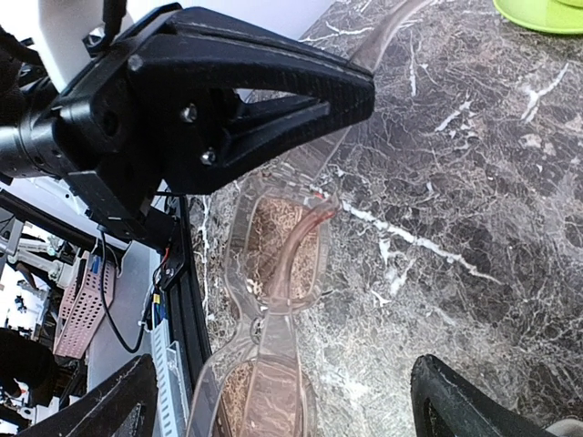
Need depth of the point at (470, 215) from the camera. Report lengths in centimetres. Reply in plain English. Around 17.6 centimetres.
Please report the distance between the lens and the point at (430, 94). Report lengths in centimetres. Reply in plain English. Around 24.1 centimetres.
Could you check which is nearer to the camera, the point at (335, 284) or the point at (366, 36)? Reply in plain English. Should be the point at (335, 284).
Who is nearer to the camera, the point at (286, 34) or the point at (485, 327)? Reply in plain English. The point at (485, 327) is closest.
